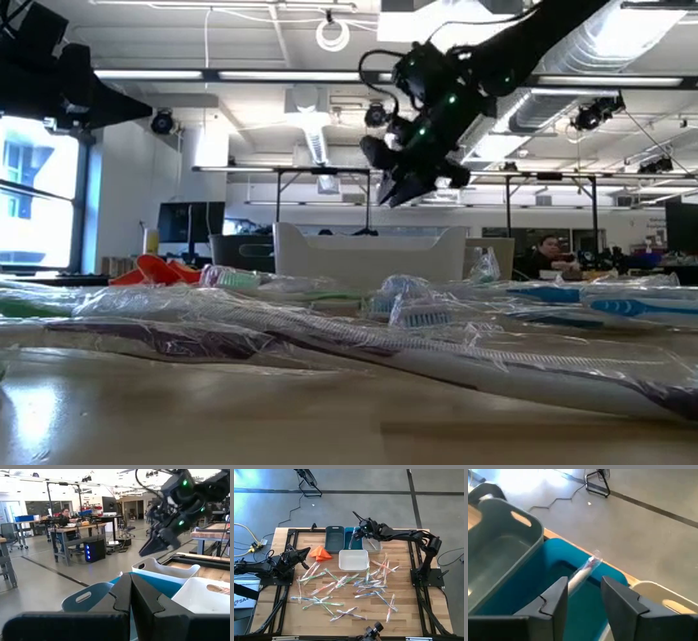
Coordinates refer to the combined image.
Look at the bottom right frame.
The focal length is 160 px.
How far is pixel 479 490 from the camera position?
13.26 inches

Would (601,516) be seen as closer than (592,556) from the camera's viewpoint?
No

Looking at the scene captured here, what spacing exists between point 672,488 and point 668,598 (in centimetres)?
199.2

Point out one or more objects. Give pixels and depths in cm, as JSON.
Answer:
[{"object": "wrapped toothbrush", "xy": [584, 570], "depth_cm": 19.1}]

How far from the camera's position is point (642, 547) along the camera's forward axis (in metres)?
1.339

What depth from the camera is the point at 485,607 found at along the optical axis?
0.556ft

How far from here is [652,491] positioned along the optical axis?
1.753 m

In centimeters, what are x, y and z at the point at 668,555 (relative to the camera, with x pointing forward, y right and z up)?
(129.5, 67.6, -0.6)

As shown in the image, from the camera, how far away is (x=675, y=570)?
1225 mm

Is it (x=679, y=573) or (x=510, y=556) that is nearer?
(x=510, y=556)

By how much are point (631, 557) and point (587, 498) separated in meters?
0.817

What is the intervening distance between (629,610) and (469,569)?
29.1 cm

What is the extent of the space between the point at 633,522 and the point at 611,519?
0.205 metres

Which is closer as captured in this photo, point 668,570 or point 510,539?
point 510,539

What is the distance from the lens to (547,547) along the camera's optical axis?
0.225 meters

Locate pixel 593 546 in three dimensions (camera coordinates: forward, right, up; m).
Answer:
(1.336, 0.084, 0.071)

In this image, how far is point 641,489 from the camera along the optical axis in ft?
5.823

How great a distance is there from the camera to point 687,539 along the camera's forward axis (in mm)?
1389
